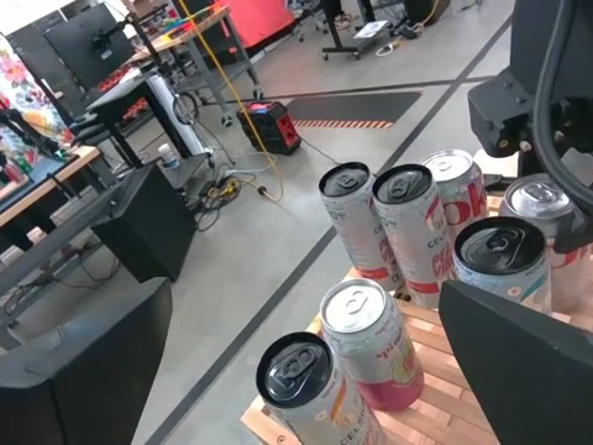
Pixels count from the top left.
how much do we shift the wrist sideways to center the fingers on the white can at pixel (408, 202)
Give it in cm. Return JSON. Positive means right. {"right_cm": 10.6}
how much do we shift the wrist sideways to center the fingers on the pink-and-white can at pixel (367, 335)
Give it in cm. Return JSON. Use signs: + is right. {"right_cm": 6.2}
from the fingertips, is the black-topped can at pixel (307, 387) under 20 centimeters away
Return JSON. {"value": true}
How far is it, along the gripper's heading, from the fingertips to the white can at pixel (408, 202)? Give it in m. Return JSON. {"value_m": 0.229}
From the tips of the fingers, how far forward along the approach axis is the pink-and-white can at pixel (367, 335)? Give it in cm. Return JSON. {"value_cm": 15.8}
